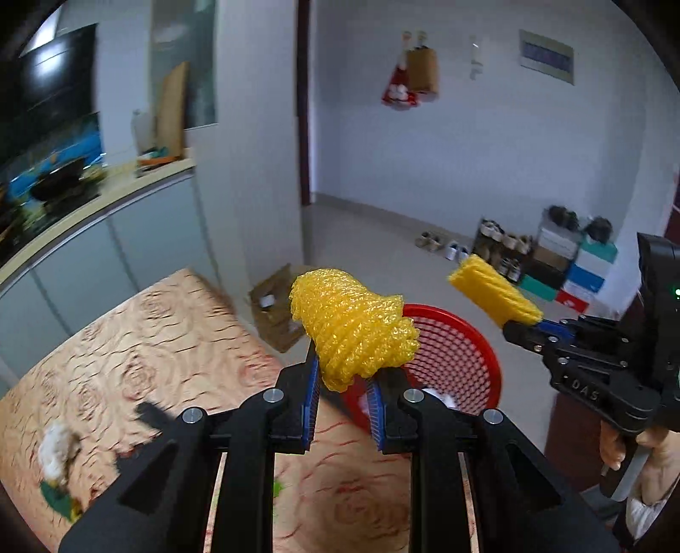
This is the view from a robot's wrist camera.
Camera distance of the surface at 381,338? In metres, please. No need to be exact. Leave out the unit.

0.09

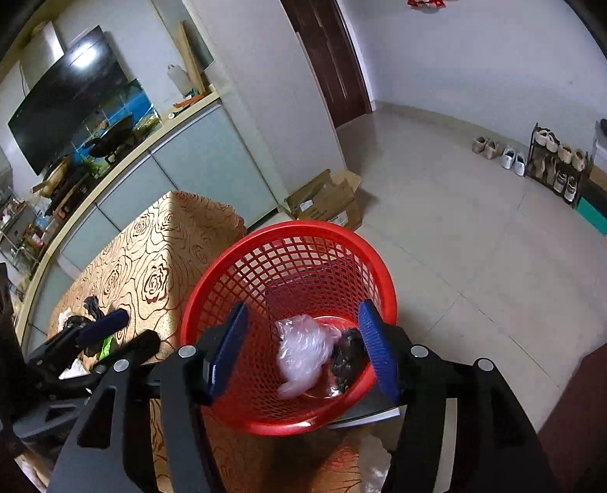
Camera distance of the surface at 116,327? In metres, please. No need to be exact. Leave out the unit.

0.15

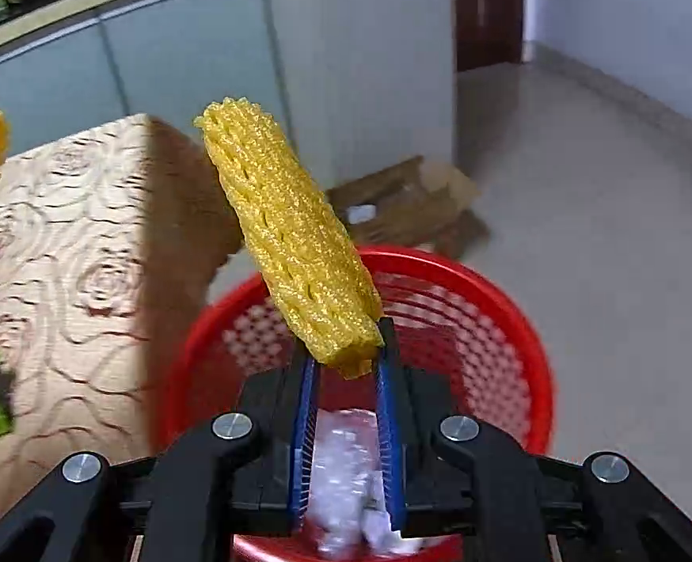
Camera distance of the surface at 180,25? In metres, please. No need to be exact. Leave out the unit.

0.93

